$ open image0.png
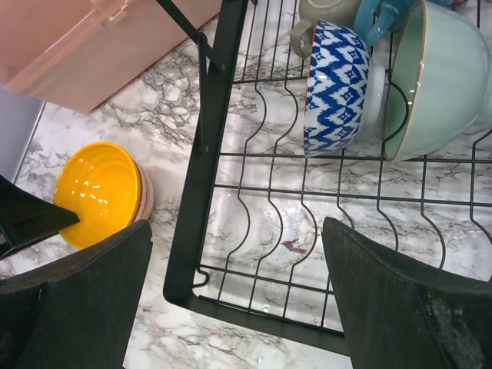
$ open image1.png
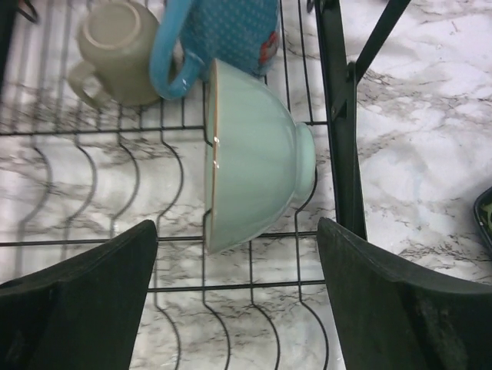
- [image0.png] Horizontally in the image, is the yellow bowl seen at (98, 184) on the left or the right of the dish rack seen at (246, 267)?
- left
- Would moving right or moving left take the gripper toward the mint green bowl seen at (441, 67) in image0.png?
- right
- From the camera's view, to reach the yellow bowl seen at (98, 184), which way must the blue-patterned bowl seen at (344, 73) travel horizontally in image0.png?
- left
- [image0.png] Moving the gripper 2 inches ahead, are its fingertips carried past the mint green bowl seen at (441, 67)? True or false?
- false
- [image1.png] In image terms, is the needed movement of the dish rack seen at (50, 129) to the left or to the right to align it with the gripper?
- right
